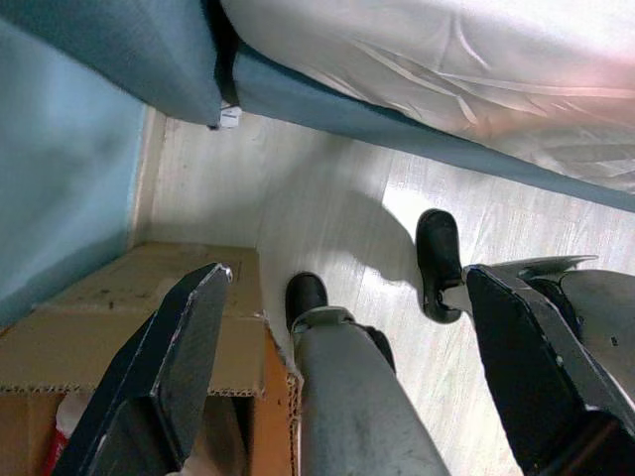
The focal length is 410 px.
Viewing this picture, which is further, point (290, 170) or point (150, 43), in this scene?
point (290, 170)

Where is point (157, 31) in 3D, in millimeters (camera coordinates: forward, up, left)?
(312, 159, 126)

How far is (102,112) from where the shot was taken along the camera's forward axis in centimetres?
44.7

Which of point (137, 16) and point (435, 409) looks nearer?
point (137, 16)

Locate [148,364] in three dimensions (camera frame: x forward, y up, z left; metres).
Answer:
(0.072, -0.023, 0.031)

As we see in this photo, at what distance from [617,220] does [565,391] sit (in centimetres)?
82.5

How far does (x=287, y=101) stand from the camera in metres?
0.51

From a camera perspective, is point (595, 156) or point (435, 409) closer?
point (595, 156)

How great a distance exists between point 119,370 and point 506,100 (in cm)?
36.3

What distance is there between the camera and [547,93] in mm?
319

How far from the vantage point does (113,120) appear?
0.48 metres

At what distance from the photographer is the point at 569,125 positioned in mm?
356

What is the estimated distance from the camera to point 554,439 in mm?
71

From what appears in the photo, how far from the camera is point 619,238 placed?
0.73 meters

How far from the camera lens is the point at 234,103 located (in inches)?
23.83

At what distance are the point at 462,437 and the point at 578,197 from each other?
0.48m

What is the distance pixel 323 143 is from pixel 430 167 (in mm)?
184

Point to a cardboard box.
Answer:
(130, 316)

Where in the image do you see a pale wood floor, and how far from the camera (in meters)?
(327,197), 0.659 meters
